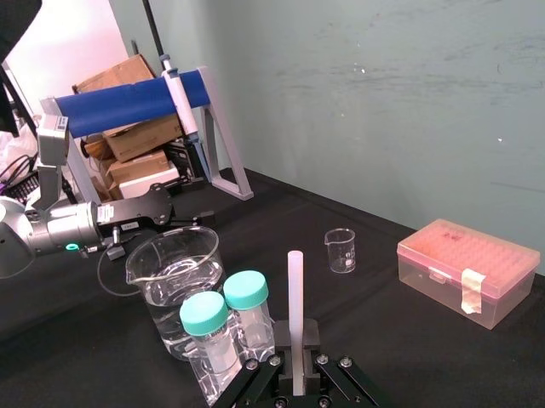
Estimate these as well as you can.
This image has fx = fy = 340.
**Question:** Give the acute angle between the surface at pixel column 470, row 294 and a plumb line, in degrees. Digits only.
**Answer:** 2

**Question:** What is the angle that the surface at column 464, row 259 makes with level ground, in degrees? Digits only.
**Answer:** 2

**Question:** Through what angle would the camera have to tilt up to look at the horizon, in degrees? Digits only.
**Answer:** 25

